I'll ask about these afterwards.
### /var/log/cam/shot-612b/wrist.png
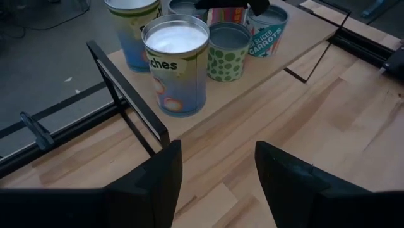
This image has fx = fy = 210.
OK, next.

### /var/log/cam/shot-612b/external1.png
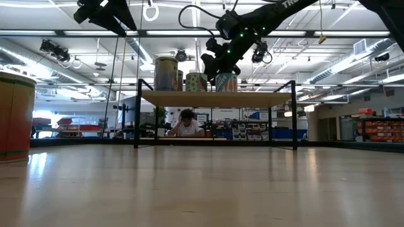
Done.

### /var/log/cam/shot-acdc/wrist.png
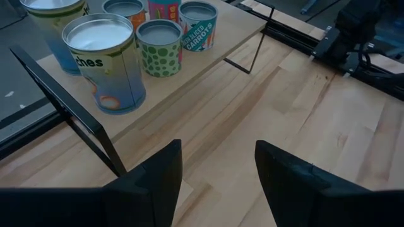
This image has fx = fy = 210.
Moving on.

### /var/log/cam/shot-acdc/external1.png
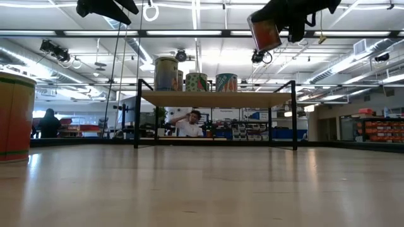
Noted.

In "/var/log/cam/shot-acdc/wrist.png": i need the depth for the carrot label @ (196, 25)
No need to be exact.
Its depth is about 315 millimeters.
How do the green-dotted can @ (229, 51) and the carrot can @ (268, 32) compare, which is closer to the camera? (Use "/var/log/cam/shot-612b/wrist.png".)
The green-dotted can sits closer.
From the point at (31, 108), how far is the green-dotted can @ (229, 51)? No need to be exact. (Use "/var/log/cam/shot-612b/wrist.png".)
Roughly 1818 millimeters.
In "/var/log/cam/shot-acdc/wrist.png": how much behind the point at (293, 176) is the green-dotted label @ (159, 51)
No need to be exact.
By about 199 millimeters.
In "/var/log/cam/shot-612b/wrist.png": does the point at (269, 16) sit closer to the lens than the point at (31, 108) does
yes
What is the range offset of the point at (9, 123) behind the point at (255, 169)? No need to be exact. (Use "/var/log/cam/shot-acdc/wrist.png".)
965 millimeters, approximately.
